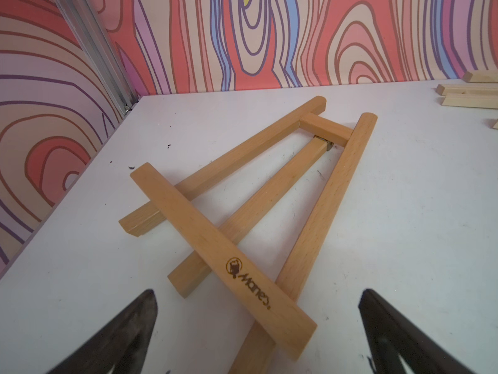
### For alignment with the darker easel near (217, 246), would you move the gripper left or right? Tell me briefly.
Easy: left.

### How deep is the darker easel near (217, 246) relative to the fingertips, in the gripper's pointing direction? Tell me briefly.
4.9 cm in the pointing direction.

